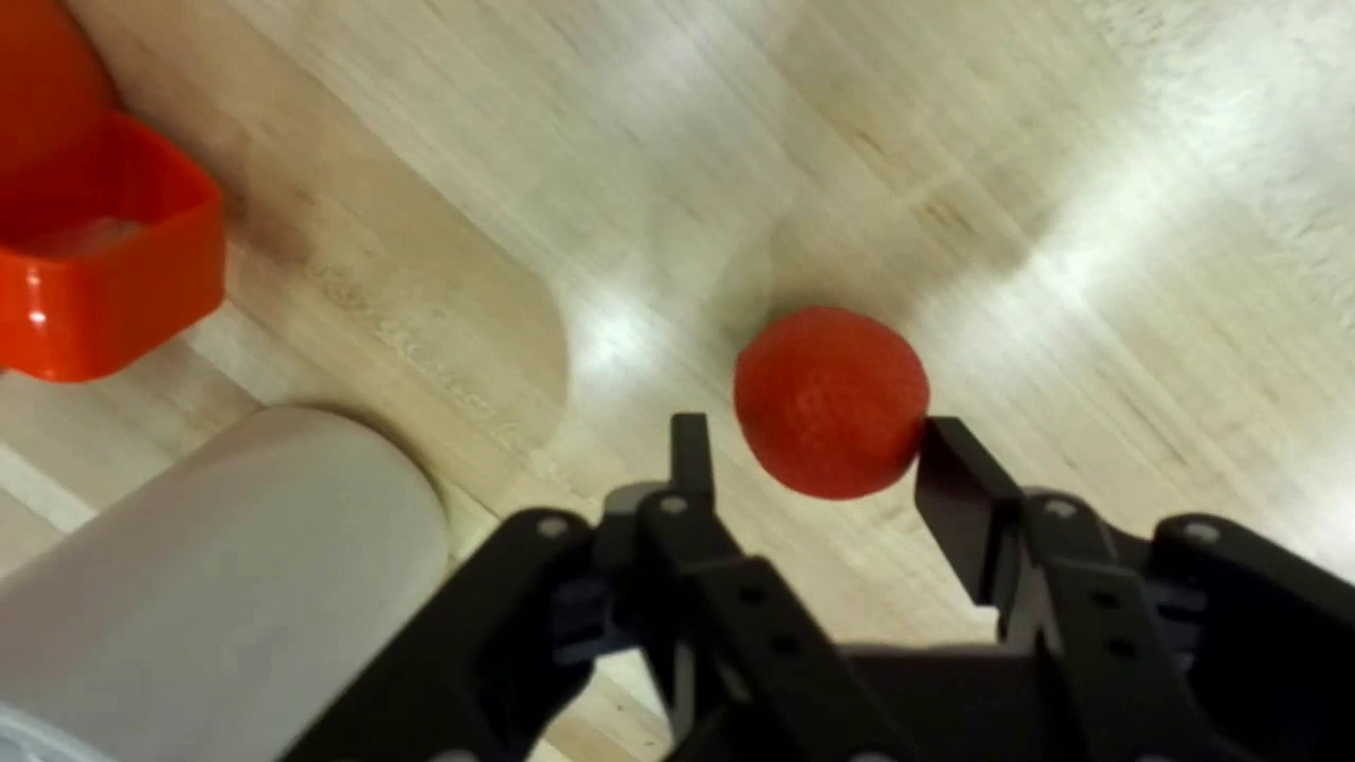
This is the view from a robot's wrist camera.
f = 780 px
**I'd like the distance from the camera to the matte red ball.**
0.159 meters

**0.02 meters wide hole, the matte red ball pass or not
(yes/no)**
no

